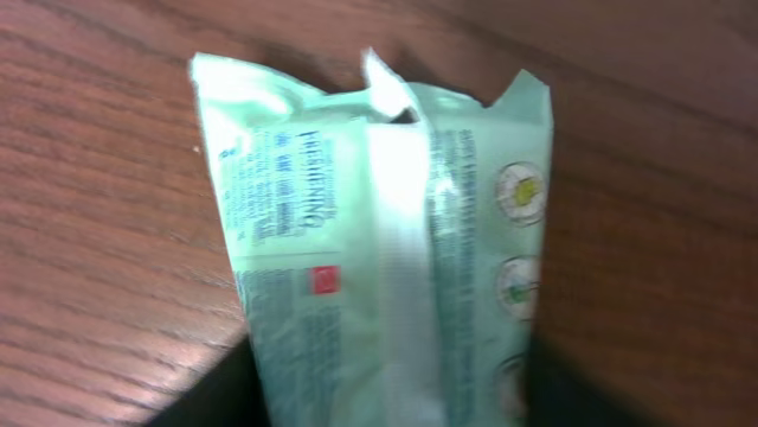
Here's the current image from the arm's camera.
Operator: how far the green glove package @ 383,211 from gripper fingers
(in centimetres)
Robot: 4.0 centimetres
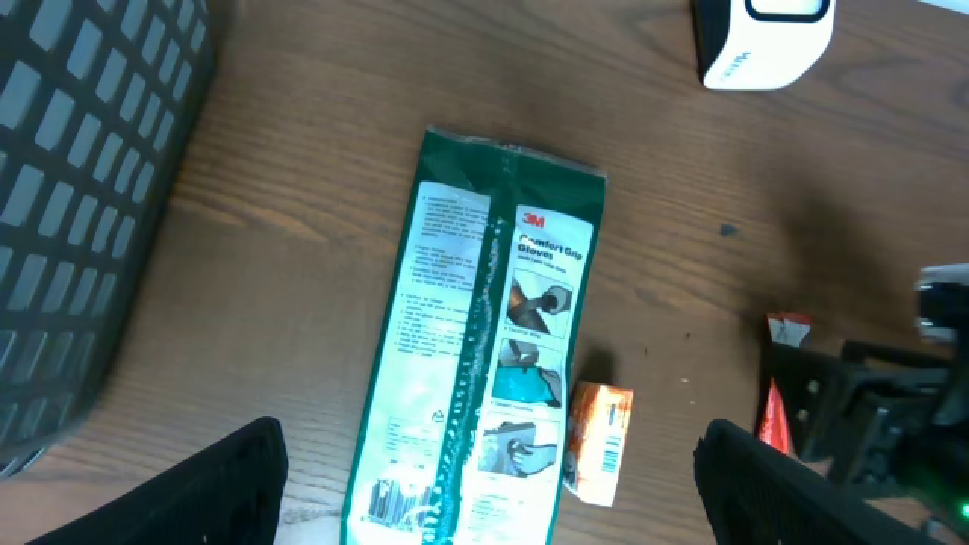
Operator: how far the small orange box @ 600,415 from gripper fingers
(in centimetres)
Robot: 24.5 centimetres
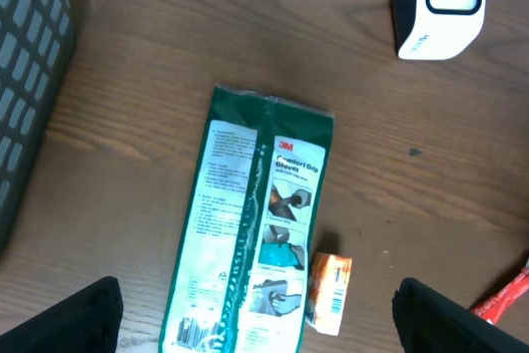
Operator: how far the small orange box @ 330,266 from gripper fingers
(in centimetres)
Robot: 24.5 centimetres
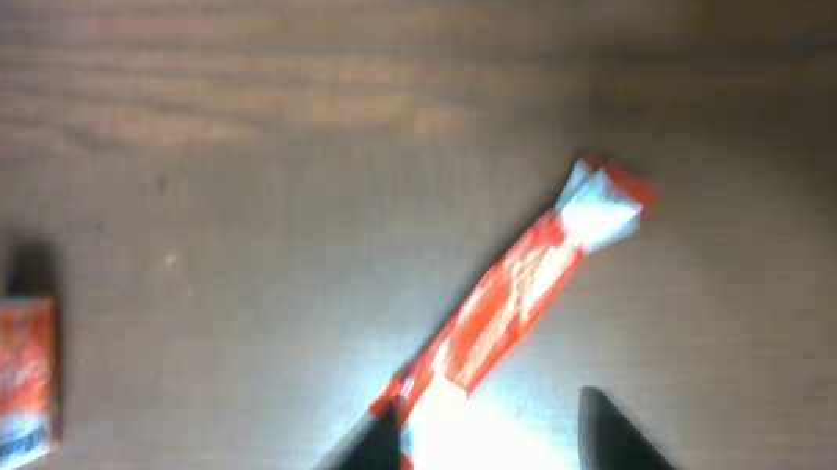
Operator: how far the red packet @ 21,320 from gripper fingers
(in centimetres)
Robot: 24.1 centimetres
